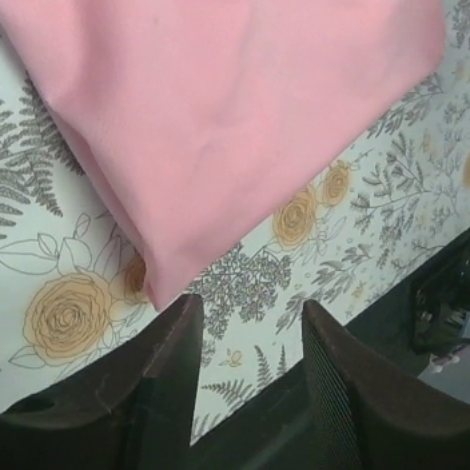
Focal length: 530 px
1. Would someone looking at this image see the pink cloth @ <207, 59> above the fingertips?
Yes.
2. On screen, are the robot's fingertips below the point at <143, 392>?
No.
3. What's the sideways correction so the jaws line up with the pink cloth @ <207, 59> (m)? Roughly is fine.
Left by 0.02 m.
